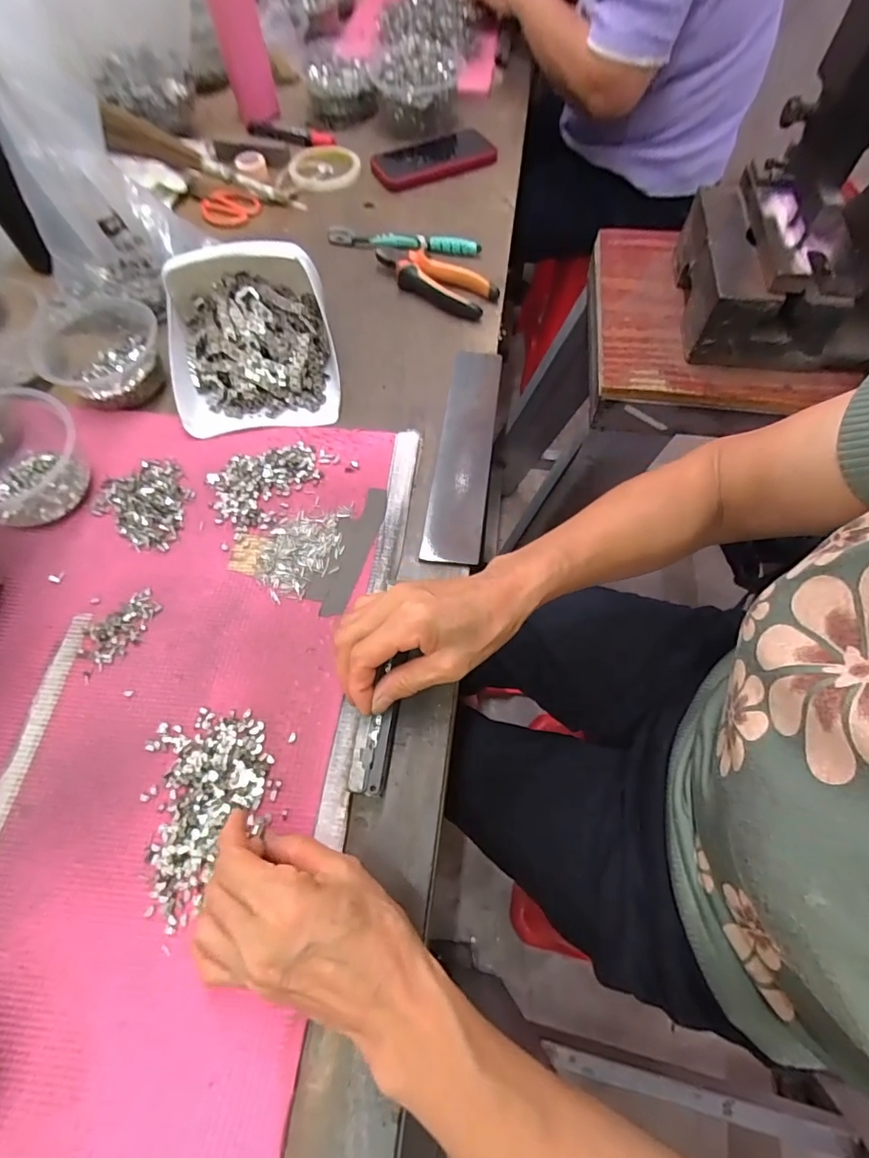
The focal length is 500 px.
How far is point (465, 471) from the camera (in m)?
0.46
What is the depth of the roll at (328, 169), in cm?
69.1
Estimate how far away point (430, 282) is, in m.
0.56
